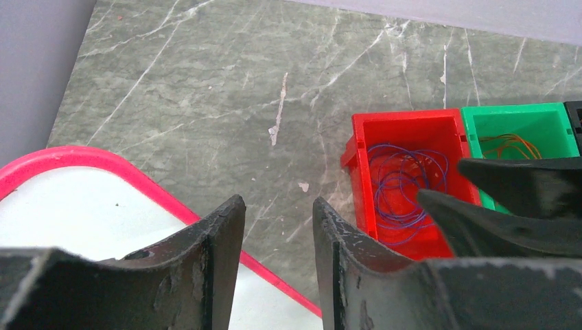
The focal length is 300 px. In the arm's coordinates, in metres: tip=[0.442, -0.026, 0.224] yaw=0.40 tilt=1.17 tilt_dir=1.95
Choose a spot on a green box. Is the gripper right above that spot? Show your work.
Green box: pixel (538, 122)
Going straight down, the gripper lands at: (274, 231)
Gap right in the image ≈ 0.303 m
Gap up in the image ≈ 0.125 m
Image right, in the arm's axes = (cos(yaw), sin(yaw)) = (cos(0.40), sin(0.40)) = (0.921, 0.389)
Image up, in the arm's axes = (-sin(yaw), cos(yaw)) = (-0.389, 0.921)
Move = gap right × image right + gap up × image up = 0.303 × (0.921, 0.389) + 0.125 × (-0.389, 0.921) = (0.230, 0.233) m
Target = tip + move = (0.442, -0.026) + (0.230, 0.233) = (0.672, 0.207) m
Distance to move = √(0.230² + 0.233²) = 0.327 m
Lined up (within 0.02 m)? 0.327 ≥ 0.02, so no
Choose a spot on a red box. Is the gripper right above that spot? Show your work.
Red box: pixel (413, 130)
Going straight down, the gripper lands at: (274, 231)
Gap right in the image ≈ 0.156 m
Gap up in the image ≈ 0.113 m
Image right, in the arm's axes = (cos(yaw), sin(yaw)) = (cos(0.40), sin(0.40)) = (0.921, 0.389)
Image up, in the arm's axes = (-sin(yaw), cos(yaw)) = (-0.389, 0.921)
Move = gap right × image right + gap up × image up = 0.156 × (0.921, 0.389) + 0.113 × (-0.389, 0.921) = (0.100, 0.165) m
Target = tip + move = (0.442, -0.026) + (0.100, 0.165) = (0.542, 0.139) m
Distance to move = √(0.100² + 0.165²) = 0.193 m
Lined up (within 0.02 m)? 0.193 ≥ 0.02, so no
